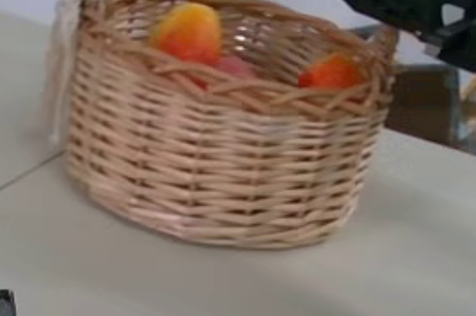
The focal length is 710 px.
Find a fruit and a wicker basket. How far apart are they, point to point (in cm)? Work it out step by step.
Fruit: at (190, 31), depth ≈ 42.6 cm
Wicker basket: at (210, 157), depth ≈ 36.4 cm
Offset across the image ≈ 8.7 cm
Depth offset = 42.6 - 36.4 = 6.2 cm
Distance = sqrt(offset across the image^2 + depth offset^2) = sqrt(8.7^2 + 6.2^2) = 10.7 cm
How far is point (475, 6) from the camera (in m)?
0.361
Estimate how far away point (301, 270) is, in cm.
39.4
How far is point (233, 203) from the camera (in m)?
0.377
